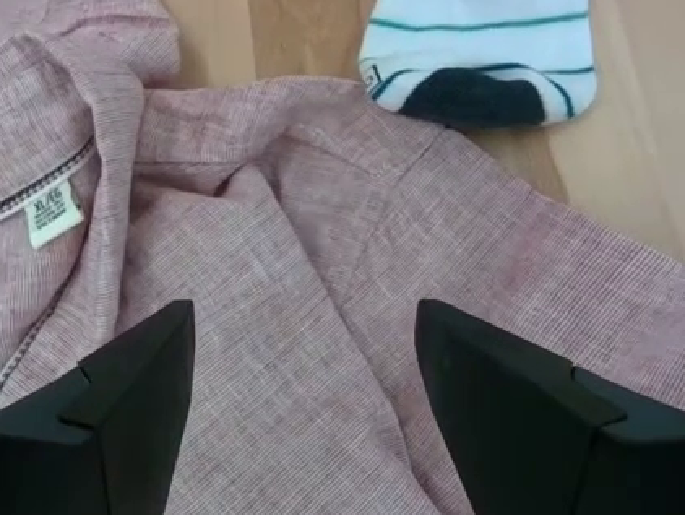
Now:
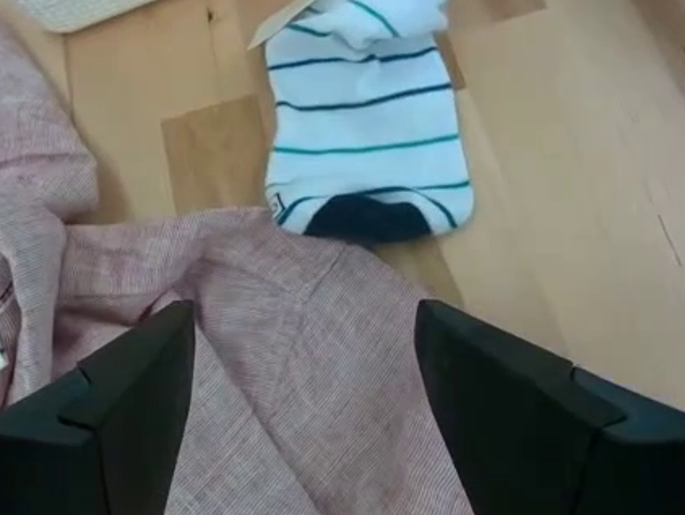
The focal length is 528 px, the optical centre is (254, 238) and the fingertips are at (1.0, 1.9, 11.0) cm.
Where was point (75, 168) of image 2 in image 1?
[156, 31]
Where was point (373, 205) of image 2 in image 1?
[485, 80]
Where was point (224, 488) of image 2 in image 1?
[296, 362]
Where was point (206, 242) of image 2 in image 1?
[292, 114]
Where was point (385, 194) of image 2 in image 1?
[498, 70]
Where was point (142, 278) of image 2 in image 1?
[222, 146]
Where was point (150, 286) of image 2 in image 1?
[230, 155]
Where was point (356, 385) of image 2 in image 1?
[439, 278]
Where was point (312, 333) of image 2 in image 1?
[396, 221]
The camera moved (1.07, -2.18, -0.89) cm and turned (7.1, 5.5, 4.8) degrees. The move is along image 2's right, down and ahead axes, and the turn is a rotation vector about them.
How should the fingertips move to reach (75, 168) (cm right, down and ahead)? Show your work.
Same point in image 1: (156, 31)
Lens distortion: small
Corrected for the turn = (156, 31) rotated by (-7.1, -5.5, -4.8) degrees = (93, 110)
Shift in y = 110 - 168 = -58 px
Pixels from centre = 110 - 238 = -128 px
Depth = (focal length · move down - pixels from centre · move ahead) / shift = (528 · (-2.18) - (-128) · (-0.89)) / (-58) = (-1151.04 - 113.92) / (-58) = -1264.96 / (-58) = 21.8 cm
Right of the camera = (x - centre x) · depth / focal length = (75 - 254) · 21.8 / 528 = -7.4 cm
Down from the camera = (y - centre y) · depth / focal length = (168 - 238) · 21.8 / 528 = -2.9 cm
From the fingertips = (right, down, depth) - fingertips = (-7.4, -2.9, 21.8) - (1.0, 1.9, 11.0) = (-8.4, -4.8, 10.8) cm
Between the fingers? no
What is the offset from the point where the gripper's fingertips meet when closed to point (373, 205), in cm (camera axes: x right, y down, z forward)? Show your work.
Same point in image 1: (485, 80)
Lens distortion: small
Corrected for the turn = (485, 80) rotated by (-7.1, -5.5, -4.8) degrees = (411, 138)
Shift in y = 138 - 205 = -67 px
Pixels from centre = 138 - 238 = -100 px
Depth = (focal length · move down - pixels from centre · move ahead) / shift = (528 · (-2.18) - (-100) · (-0.89)) / (-67) = (-1151.04 - 89) / (-67) = -1240.04 / (-67) = 18.5 cm
Right of the camera = (x - centre x) · depth / focal length = (373 - 254) · 18.5 / 528 = 4.2 cm
Down from the camera = (y - centre y) · depth / focal length = (205 - 238) · 18.5 / 528 = -1.2 cm
From the fingertips = (right, down, depth) - fingertips = (4.2, -1.2, 18.5) - (1.0, 1.9, 11.0) = (3.2, -3.1, 7.5) cm
Between the fingers? no
